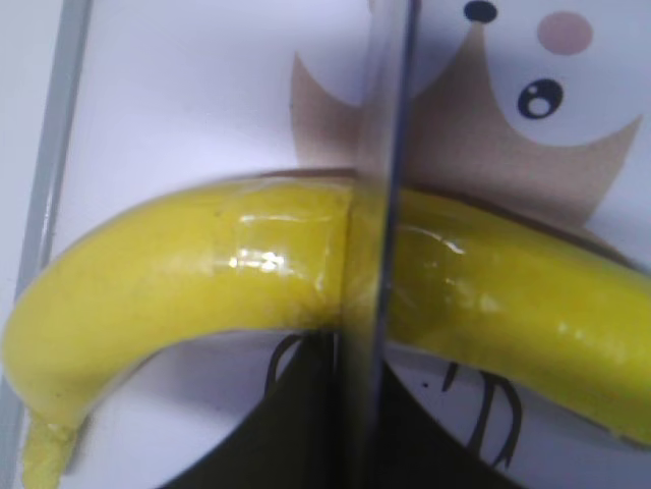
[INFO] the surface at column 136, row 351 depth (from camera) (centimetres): 10.4
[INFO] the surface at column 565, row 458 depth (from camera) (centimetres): 12.9
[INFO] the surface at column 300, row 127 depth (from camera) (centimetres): 12.4
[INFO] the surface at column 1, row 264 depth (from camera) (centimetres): 13.0
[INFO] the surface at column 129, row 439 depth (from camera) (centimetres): 13.2
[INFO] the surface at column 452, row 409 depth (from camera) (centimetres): 12.9
